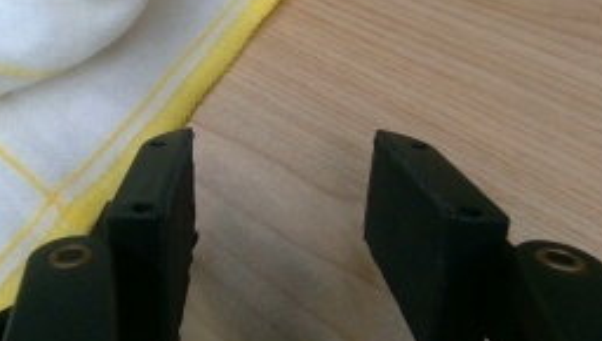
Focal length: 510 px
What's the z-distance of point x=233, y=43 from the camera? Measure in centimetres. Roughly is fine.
14 centimetres

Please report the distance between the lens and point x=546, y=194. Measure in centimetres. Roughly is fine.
13 centimetres

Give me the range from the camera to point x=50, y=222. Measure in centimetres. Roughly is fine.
11 centimetres

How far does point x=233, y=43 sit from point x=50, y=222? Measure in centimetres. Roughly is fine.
7 centimetres

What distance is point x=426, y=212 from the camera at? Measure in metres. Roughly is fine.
0.08 metres

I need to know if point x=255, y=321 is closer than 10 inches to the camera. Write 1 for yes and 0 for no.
1

